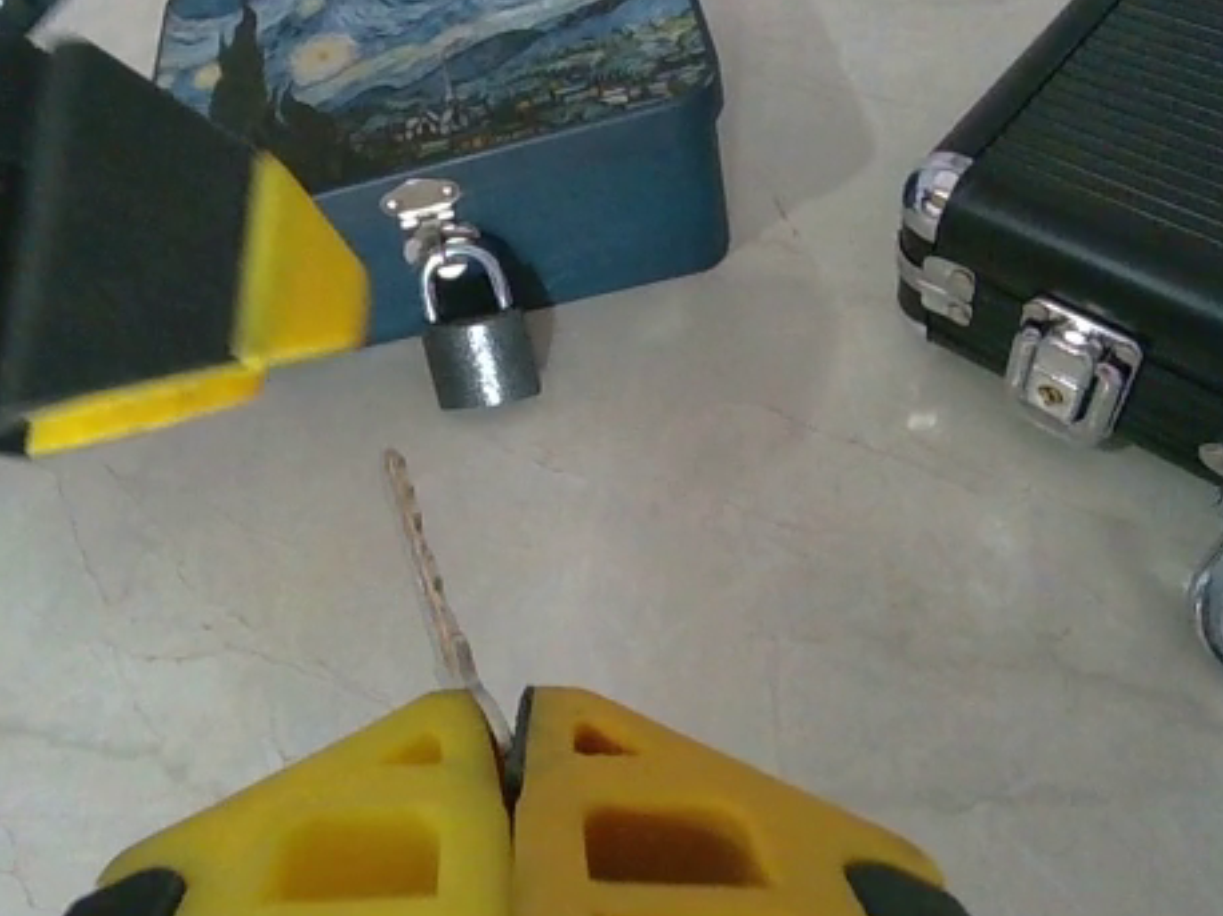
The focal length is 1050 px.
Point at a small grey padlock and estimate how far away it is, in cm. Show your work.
Position in the image: (484, 356)
Edge pixels: (451, 243), (492, 406)
Size in pixels = √((492 − 451)² + (406 − 243)²) = 168 px
Real size ≈ 5.0 cm
Distance = focal length × real size / size in pixels = 1050 × 5.0 / 168 = 31.2 cm
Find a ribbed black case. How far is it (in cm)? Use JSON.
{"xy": [1160, 182], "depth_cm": 23.0}
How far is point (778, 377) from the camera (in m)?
0.305
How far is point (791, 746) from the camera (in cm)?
24.7
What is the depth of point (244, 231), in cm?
16.9
